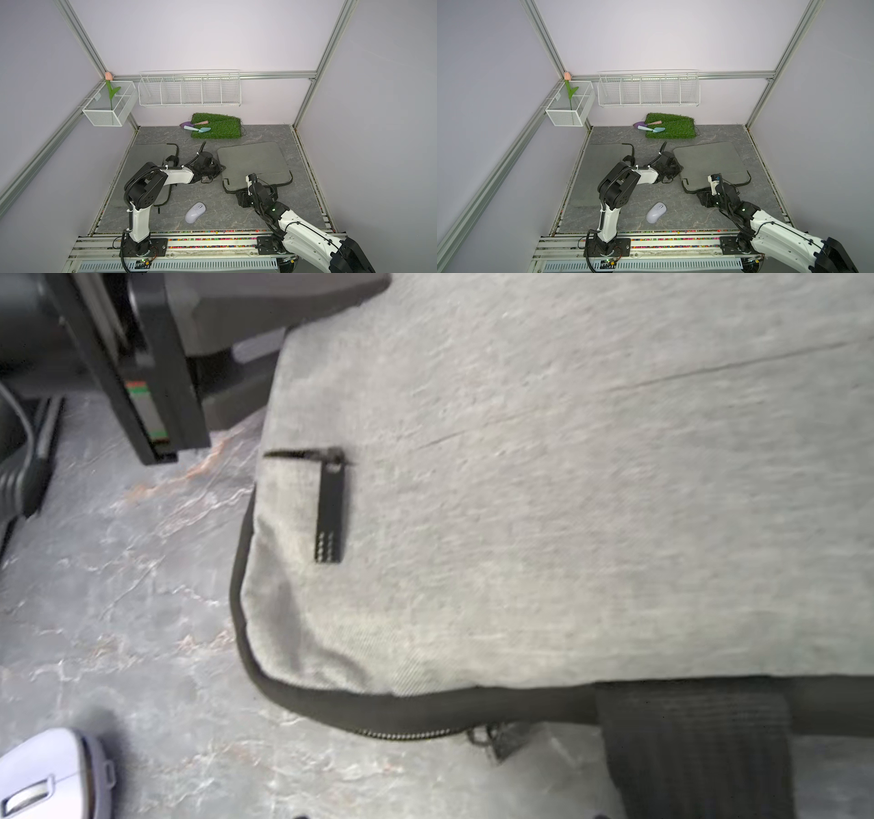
Please report the distance between the lens and pixel column 672, row 702. (Unit: centimeters) Round it.

10

How far is pixel column 672, row 702 from pixel column 592, row 341? (Unit: centimeters) Round it.

9

the depth at pixel column 646, row 473? (Unit: centimeters) Round it.

12

Distance between the black web handle seen at column 703, row 752 and pixel column 721, row 321 please
(Unit: centimeters) Round it.

10

What is the depth value of the black web handle seen at column 703, row 752? (Unit: centimeters) Round it.

10

